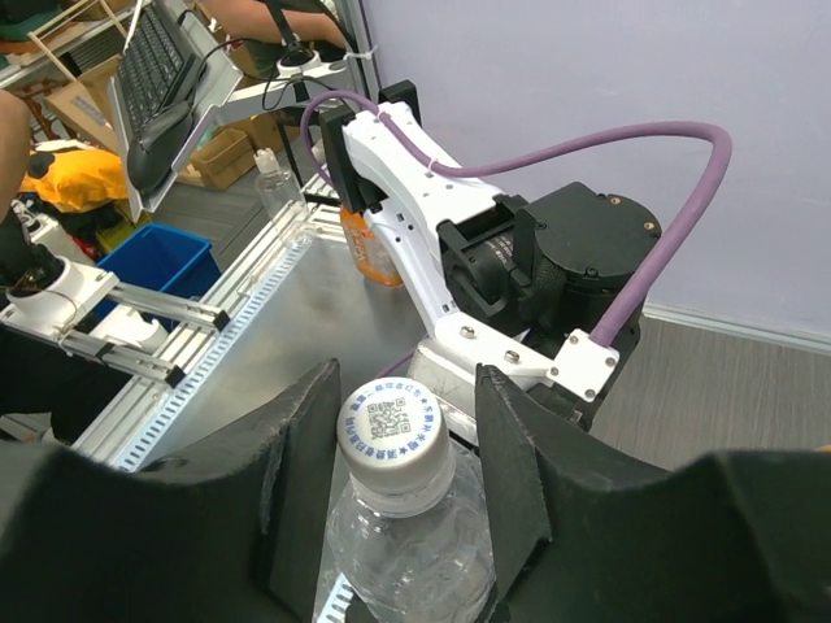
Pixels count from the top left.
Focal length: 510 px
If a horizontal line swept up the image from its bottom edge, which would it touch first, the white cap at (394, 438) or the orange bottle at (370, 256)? the white cap
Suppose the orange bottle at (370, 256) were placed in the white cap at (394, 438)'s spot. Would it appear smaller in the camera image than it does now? no
